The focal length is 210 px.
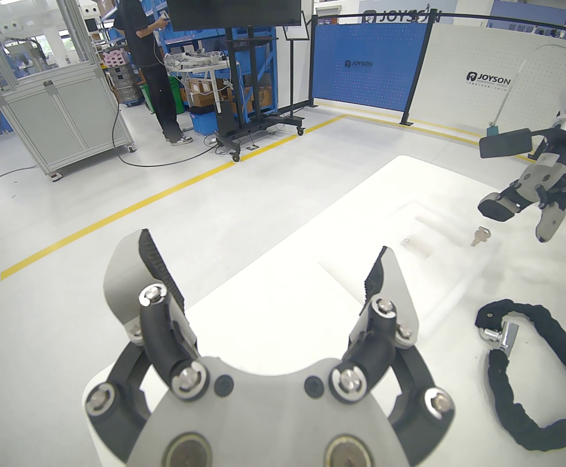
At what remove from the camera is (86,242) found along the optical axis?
138.6 centimetres

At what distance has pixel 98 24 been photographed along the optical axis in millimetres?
3522

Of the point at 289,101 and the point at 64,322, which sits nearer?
the point at 64,322

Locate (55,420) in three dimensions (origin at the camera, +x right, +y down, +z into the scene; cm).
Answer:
(-82.0, 69.7, 69.0)

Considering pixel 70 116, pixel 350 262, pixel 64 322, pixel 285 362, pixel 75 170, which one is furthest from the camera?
pixel 75 170

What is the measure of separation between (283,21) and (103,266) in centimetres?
265.3

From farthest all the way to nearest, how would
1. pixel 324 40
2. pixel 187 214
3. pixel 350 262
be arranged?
pixel 324 40 > pixel 187 214 > pixel 350 262

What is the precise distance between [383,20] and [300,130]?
1.569 metres

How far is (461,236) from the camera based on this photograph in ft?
1.314

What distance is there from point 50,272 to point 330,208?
65.92 inches

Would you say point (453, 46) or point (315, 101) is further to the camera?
point (315, 101)

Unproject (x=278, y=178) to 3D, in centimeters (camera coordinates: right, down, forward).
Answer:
(6.4, -51.0, 183.5)

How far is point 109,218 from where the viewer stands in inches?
61.77

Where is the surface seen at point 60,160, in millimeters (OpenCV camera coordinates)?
(-2170, -800, 2034)

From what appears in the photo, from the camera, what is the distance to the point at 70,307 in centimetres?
104.0

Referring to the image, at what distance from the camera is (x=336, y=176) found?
1.812 m

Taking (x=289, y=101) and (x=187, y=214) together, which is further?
(x=289, y=101)

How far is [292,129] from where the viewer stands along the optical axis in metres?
2.724

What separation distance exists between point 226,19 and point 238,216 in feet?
5.382

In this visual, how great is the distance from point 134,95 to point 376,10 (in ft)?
15.859

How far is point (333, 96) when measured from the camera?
3130 millimetres

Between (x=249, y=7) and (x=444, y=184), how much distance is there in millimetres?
2234

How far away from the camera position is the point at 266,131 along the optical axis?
272.9 cm
